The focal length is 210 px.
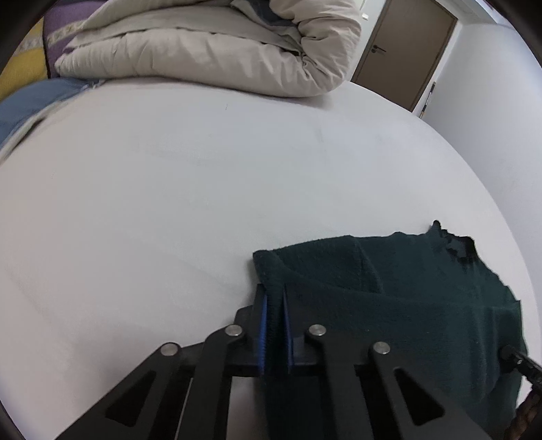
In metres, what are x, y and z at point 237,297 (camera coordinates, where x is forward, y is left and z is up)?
(0.117, 0.020, -0.045)

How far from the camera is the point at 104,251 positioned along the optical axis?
0.111 meters

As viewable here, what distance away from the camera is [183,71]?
1.042ft

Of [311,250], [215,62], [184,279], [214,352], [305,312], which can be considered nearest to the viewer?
[214,352]

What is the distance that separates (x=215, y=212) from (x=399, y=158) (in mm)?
346

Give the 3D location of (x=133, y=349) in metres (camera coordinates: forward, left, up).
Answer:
(0.081, 0.074, -0.067)

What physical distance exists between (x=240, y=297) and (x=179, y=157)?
0.144 meters

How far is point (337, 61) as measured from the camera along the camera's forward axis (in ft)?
0.900

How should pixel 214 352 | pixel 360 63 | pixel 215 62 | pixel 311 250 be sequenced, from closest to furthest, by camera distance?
pixel 214 352 → pixel 311 250 → pixel 215 62 → pixel 360 63

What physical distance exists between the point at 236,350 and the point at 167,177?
150mm

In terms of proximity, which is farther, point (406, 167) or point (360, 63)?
point (360, 63)

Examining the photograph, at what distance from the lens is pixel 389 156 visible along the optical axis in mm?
319

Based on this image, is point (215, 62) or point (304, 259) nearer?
point (304, 259)

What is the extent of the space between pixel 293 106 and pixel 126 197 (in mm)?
310

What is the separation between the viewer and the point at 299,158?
0.742 feet

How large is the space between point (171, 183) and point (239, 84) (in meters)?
0.273

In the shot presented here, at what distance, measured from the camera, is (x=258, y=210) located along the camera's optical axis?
0.164m

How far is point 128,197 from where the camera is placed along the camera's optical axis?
14.4cm

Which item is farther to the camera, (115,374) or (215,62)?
(215,62)

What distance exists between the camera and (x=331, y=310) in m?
0.111

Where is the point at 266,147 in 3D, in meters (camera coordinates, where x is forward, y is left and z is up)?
(0.226, 0.005, 0.080)

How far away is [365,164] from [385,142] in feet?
0.503

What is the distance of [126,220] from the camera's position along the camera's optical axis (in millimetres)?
130
